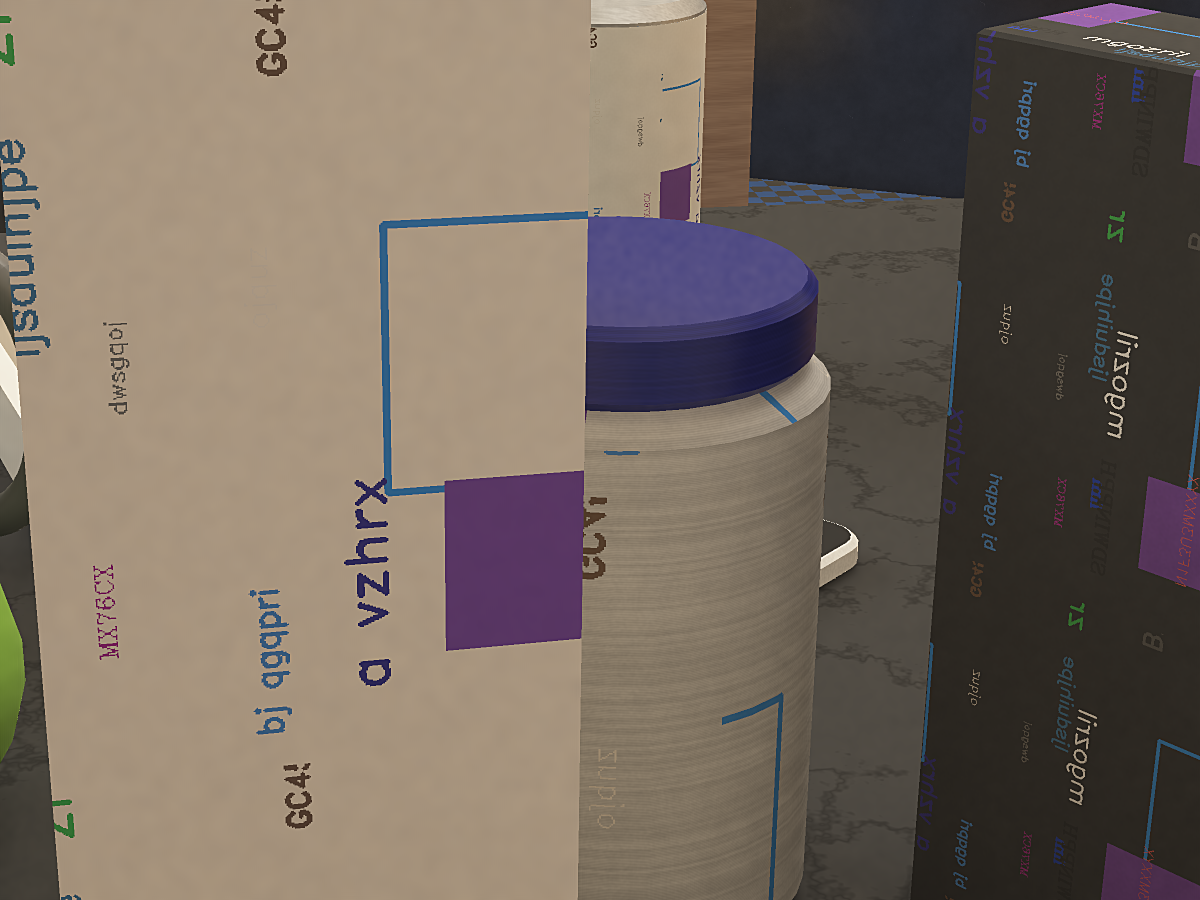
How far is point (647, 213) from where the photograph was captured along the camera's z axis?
27.00 inches

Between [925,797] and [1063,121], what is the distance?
13.4 cm

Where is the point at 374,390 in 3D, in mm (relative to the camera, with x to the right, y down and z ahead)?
(-25, -7, 253)

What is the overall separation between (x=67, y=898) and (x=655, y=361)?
5.87 inches

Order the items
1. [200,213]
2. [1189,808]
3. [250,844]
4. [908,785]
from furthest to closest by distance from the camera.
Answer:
[908,785] > [1189,808] > [250,844] > [200,213]

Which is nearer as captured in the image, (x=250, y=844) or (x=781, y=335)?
(x=250, y=844)

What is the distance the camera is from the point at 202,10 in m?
0.234

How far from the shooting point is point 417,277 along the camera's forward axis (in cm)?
25.0

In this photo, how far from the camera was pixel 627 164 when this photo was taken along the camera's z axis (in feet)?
2.223

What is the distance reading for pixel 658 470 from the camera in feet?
1.260

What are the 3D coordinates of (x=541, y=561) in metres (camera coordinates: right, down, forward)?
(-0.007, 0.013, 0.266)

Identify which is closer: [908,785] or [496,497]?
[496,497]

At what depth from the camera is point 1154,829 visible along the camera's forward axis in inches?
15.62

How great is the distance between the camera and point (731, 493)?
15.37 inches

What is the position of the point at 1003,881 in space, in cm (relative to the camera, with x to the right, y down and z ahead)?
(7.5, 8.0, 42.6)

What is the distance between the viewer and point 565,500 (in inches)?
10.38

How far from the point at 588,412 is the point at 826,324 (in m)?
0.409

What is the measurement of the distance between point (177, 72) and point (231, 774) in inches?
3.23

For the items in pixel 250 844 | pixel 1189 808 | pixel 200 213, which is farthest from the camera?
pixel 1189 808

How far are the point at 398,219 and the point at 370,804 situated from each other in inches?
2.81

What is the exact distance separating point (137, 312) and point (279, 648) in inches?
1.70

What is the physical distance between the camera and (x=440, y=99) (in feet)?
0.798

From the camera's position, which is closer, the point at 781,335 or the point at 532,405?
the point at 532,405
